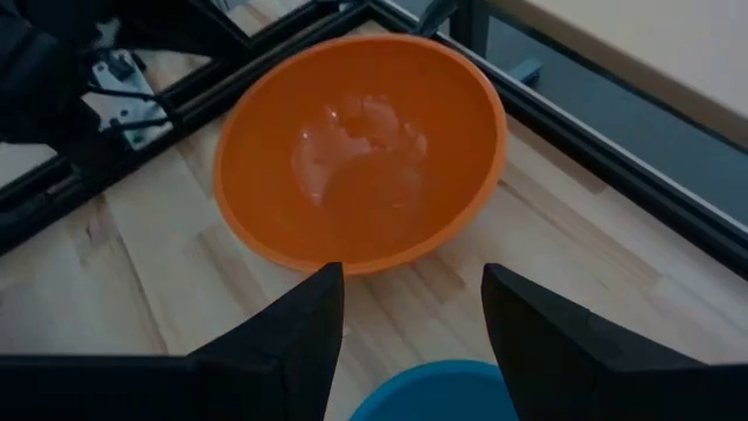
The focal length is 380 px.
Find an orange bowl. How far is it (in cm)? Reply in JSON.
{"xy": [362, 152], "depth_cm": 36.9}
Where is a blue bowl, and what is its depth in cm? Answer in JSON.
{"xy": [450, 391], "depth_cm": 23.2}
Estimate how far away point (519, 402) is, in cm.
8.4
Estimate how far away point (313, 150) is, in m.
0.36
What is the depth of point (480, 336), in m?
0.29
